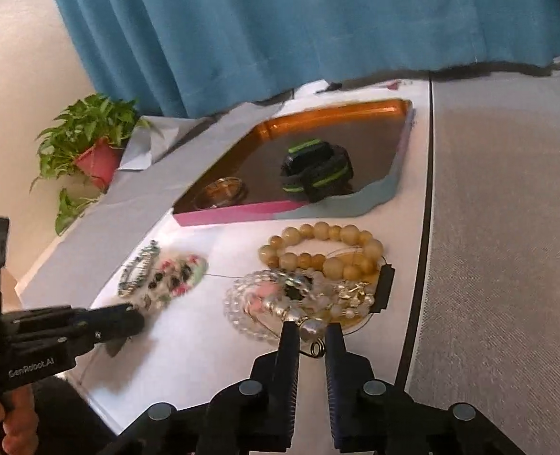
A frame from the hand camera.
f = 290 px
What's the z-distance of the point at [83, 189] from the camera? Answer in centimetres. ~77.8 centimetres.
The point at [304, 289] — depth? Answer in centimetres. ~16.6 centimetres.
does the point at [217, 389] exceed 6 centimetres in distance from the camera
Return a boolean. True
